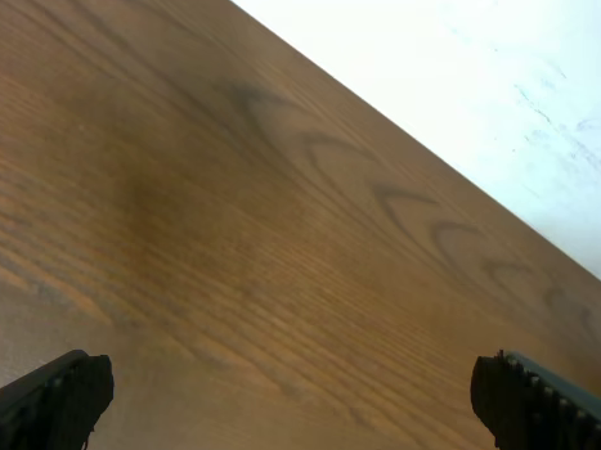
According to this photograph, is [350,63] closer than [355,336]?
No

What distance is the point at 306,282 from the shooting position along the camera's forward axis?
42.4 centimetres

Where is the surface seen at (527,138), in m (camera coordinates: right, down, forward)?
(0.265, -0.102, 0.492)

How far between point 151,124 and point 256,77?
0.430 ft

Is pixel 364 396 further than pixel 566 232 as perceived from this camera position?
No

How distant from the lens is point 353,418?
415mm

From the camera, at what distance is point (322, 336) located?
41.8cm

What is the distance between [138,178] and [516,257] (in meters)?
0.52

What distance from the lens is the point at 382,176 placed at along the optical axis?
509 mm

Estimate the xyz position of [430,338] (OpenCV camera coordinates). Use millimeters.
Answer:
(152, 133, 489)

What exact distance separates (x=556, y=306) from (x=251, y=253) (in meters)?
0.50

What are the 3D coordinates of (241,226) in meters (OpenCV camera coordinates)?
(-0.057, 0.002, 0.401)

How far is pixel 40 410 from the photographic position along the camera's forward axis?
2.71 inches

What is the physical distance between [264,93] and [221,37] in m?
0.07

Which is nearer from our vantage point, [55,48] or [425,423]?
[55,48]

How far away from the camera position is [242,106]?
0.43 m

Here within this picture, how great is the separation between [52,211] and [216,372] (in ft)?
0.62

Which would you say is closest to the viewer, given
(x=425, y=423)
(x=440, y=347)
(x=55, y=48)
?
(x=55, y=48)

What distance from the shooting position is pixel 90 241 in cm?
33.4

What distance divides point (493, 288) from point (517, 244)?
0.09m

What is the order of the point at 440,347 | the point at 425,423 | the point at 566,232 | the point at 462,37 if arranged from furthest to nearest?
the point at 566,232 > the point at 440,347 > the point at 425,423 > the point at 462,37

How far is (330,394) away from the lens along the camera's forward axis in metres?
0.41

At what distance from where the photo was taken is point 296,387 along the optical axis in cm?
39.2
